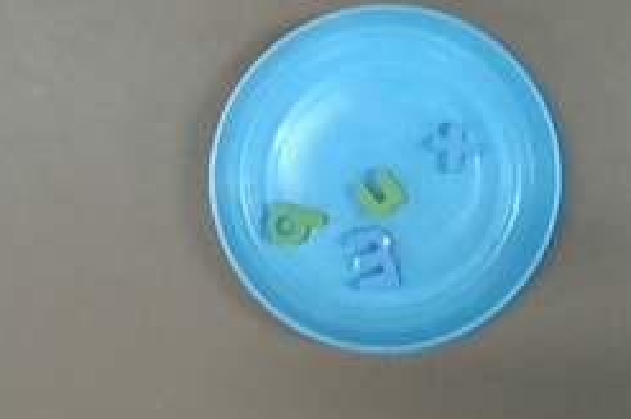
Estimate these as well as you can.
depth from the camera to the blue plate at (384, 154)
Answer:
The depth is 23.2 inches.
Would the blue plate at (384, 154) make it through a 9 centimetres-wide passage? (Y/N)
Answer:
N
